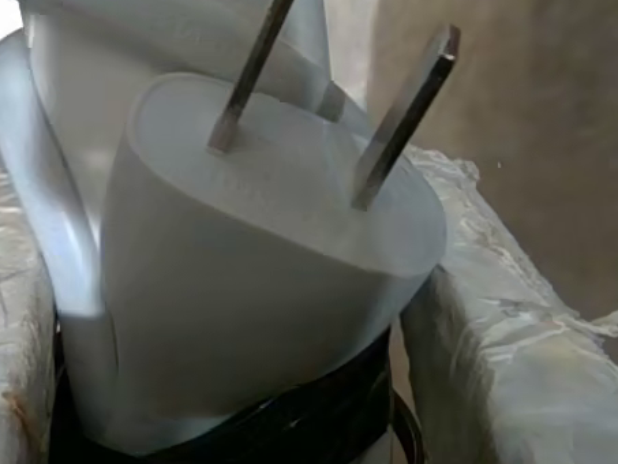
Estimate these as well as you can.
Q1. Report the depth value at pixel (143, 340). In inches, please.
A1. approximately 3.3 inches

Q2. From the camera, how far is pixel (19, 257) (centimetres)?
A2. approximately 8.5 centimetres

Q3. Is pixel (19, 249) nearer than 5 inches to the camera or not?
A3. yes

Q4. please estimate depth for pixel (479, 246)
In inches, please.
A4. approximately 3.9 inches

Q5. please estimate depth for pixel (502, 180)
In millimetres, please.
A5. approximately 569 millimetres

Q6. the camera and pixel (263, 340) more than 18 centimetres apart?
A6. no

